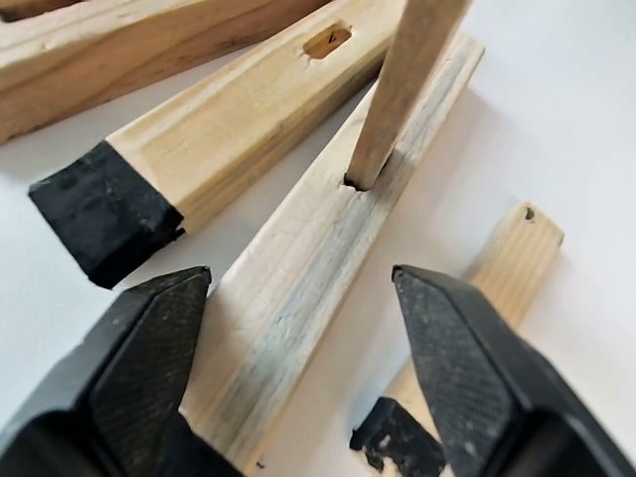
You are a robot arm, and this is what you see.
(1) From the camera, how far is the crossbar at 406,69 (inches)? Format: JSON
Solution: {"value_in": 2.6}
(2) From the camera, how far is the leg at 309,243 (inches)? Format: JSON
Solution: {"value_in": 4.0}
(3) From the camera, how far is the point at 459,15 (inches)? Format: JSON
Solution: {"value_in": 2.2}
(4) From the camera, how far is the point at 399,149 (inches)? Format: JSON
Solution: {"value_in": 4.9}
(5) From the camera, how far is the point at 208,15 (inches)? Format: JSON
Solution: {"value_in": 4.8}
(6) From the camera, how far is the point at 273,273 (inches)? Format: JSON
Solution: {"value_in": 3.8}
